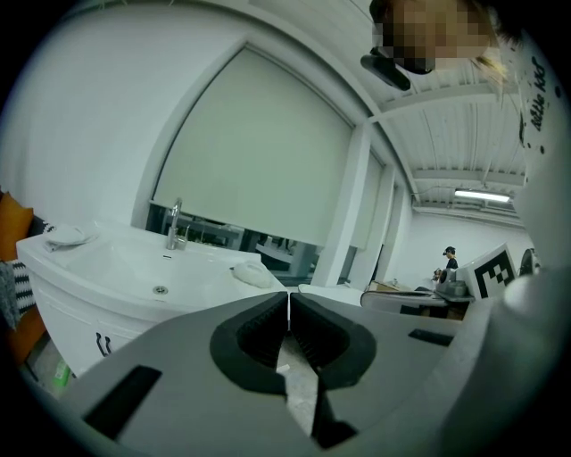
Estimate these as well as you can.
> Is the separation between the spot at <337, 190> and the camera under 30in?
no
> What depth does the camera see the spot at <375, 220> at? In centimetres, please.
201.8cm
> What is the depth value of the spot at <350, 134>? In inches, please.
55.3in
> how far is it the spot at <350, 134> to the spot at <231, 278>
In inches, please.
76.1in
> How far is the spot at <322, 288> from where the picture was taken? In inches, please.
47.5in
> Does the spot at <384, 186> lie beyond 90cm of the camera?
yes
